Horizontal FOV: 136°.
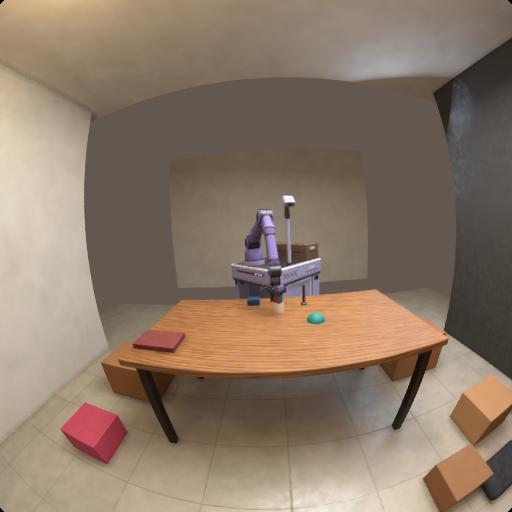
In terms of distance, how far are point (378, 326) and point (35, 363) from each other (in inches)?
101.98

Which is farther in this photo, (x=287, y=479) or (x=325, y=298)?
(x=325, y=298)

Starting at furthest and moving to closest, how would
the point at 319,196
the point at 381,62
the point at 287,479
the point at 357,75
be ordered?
the point at 319,196
the point at 357,75
the point at 381,62
the point at 287,479

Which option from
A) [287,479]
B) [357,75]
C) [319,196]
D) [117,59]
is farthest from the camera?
[319,196]

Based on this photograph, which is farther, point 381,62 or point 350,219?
point 350,219

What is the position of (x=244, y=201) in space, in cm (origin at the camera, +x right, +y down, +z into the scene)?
(-24.1, -114.3, 443.9)

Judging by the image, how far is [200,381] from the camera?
1648 mm

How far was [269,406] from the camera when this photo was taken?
133.6 centimetres

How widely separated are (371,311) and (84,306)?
104.09 inches

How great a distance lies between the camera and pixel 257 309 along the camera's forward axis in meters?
1.43

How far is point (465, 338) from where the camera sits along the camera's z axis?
142.9 cm

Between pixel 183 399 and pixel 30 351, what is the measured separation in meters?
1.42

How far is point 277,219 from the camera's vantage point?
14.633 feet

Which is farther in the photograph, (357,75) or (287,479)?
(357,75)

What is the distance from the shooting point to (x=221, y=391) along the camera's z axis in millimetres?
1524

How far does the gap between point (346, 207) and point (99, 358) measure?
5031 millimetres

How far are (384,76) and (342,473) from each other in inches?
130.33

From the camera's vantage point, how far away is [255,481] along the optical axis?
709mm

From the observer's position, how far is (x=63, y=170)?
1.44m

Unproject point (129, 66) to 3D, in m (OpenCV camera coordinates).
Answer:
(-1.149, -1.721, 1.180)

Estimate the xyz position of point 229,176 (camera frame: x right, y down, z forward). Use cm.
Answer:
(-56.4, -169.2, 437.5)

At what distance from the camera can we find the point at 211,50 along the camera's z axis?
4.073ft

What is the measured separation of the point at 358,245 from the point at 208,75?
4261 mm
